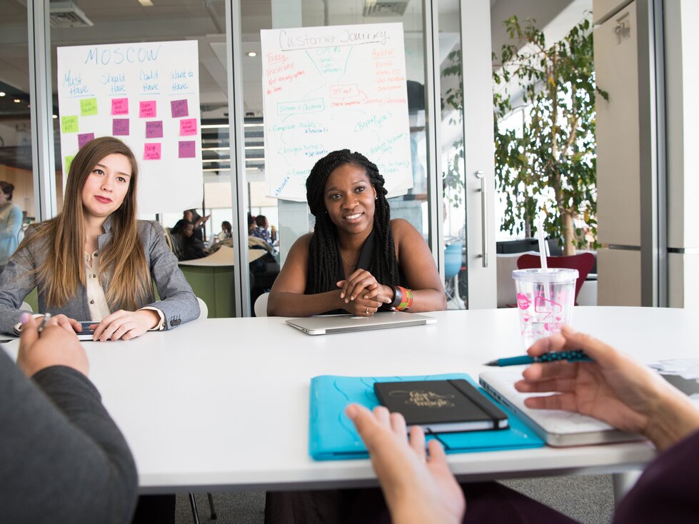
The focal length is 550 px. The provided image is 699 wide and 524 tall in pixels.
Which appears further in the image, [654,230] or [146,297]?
[654,230]

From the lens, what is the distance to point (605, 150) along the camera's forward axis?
3903mm

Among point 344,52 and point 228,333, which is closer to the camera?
point 228,333

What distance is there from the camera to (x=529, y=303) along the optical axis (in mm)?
1088

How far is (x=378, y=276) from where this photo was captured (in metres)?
2.03

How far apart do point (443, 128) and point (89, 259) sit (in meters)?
2.05

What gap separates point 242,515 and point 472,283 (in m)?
1.84

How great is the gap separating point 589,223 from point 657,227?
1600 millimetres

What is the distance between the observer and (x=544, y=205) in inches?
200

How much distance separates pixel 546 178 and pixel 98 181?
4.22 meters

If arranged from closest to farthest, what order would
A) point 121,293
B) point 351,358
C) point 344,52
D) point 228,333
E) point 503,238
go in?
1. point 351,358
2. point 228,333
3. point 121,293
4. point 344,52
5. point 503,238

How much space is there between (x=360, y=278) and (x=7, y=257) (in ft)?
9.23

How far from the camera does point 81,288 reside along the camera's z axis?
6.17 ft

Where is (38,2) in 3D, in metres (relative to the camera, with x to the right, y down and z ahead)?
(-1.83, -1.52, 3.24)

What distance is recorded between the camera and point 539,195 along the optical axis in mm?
5150

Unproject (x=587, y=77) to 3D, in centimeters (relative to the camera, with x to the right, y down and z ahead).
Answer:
(203, -157, 466)

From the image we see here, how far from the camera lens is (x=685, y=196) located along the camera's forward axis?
305cm

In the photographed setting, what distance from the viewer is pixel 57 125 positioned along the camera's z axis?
326 centimetres

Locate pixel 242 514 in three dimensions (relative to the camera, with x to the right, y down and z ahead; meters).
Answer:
(-0.37, 0.86, 1.88)

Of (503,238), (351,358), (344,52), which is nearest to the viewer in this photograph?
(351,358)

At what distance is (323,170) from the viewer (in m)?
2.18

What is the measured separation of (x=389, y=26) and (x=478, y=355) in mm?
2591

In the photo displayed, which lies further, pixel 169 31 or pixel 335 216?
pixel 169 31
